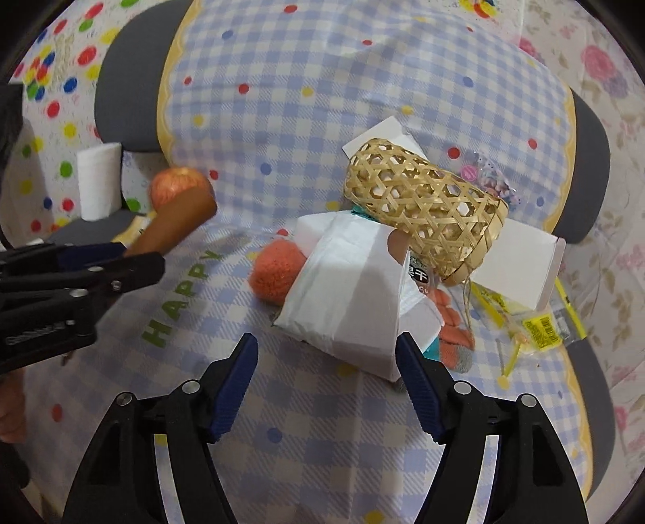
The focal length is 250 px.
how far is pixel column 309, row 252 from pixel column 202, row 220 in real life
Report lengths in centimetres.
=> Close to 9.3 centimetres.
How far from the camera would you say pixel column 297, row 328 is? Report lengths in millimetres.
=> 119 millimetres, roughly.
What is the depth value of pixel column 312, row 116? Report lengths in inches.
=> It's roughly 8.5 inches from the lens.
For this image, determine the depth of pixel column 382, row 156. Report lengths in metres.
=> Estimated at 0.183 metres.
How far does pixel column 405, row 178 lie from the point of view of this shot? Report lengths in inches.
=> Depth: 6.9 inches.
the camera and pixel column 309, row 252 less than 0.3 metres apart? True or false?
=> true
